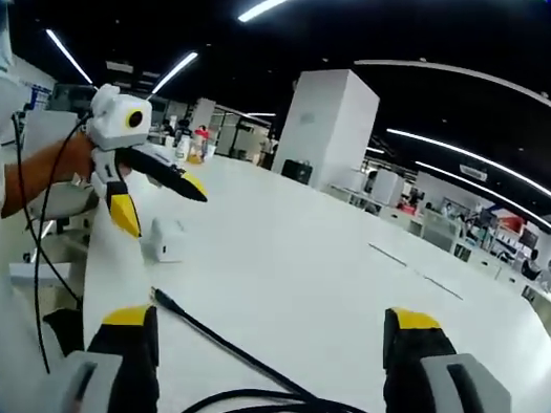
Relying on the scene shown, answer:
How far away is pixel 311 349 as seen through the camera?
160 mm

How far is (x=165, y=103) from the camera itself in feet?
15.454

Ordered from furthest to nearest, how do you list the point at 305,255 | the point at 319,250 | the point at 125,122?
1. the point at 319,250
2. the point at 305,255
3. the point at 125,122

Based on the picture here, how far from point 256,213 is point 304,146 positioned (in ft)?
9.984

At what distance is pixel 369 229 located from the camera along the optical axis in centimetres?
74.2

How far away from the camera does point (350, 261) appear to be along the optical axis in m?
0.390

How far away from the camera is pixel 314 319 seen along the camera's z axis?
0.667ft

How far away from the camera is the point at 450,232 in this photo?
1.538m

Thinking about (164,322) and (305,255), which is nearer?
(164,322)

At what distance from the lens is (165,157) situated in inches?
11.15

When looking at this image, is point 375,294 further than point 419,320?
Yes

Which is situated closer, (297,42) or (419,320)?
(419,320)

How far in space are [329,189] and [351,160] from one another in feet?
2.136

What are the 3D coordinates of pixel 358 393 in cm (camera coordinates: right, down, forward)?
(6.5, 14.3, 11.5)

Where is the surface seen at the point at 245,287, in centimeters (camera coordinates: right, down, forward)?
(-3.3, 8.7, 22.6)

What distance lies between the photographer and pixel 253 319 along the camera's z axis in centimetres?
18.2

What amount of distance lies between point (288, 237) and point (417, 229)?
7.519 ft

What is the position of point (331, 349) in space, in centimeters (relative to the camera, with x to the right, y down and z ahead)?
(5.1, 12.7, 16.4)

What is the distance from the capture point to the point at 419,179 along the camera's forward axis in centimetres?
497.1

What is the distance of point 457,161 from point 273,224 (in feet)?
19.186

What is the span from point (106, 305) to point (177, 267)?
0.324 ft

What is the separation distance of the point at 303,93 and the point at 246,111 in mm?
2364

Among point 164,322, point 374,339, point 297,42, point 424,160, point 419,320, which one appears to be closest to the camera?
point 419,320
